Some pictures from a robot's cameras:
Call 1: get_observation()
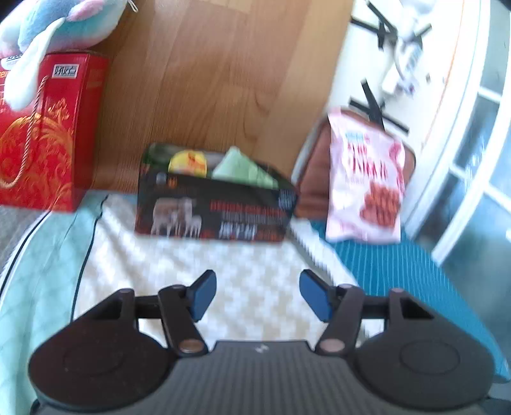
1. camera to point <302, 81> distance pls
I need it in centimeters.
34.4 centimeters.
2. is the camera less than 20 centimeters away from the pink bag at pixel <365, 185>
no
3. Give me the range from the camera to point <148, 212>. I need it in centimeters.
Somewhere near 25.0 centimeters.
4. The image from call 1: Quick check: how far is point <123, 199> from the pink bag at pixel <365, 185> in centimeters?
Just about 39.0 centimeters.
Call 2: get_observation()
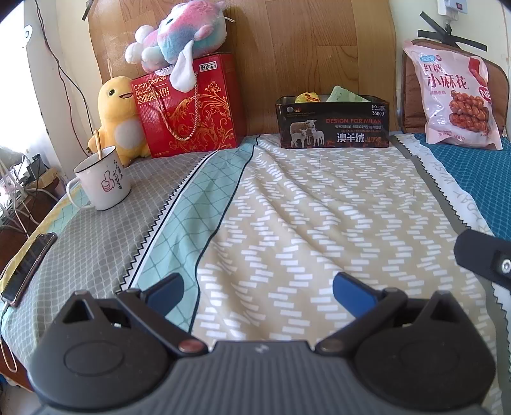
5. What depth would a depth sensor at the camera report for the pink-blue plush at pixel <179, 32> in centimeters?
Somewhere near 29.6 centimeters.
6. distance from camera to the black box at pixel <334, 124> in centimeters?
About 37.3 centimeters from the camera.
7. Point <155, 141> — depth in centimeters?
Approximately 47.1 centimeters.
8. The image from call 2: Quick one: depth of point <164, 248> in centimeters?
Looks like 24.2 centimeters.
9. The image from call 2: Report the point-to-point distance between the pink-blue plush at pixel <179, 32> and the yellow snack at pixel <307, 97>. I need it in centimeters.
Roughly 26.0 centimeters.
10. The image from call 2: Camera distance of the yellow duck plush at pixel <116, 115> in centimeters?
The camera is 41.3 centimeters from the yellow duck plush at pixel <116, 115>.
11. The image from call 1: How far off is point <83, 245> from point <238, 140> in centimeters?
29.0 centimeters
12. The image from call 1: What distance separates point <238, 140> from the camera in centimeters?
Around 38.8 centimeters.
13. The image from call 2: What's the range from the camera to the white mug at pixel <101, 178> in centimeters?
Maybe 31.6 centimeters.
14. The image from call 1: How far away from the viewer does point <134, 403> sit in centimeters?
Maybe 3.4 centimeters.
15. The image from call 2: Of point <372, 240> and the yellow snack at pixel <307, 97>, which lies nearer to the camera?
Point <372, 240> is closer to the camera.
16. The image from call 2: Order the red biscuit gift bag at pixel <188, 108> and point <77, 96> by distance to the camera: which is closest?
That would be the red biscuit gift bag at pixel <188, 108>.
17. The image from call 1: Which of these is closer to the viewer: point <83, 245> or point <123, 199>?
Point <83, 245> is in front.
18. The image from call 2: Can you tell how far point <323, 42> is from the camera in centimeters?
Estimated at 37.9 centimeters.
